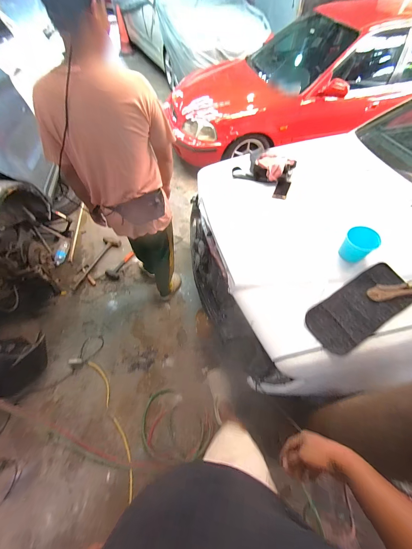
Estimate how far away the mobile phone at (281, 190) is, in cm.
126.1
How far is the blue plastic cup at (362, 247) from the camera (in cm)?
91.7
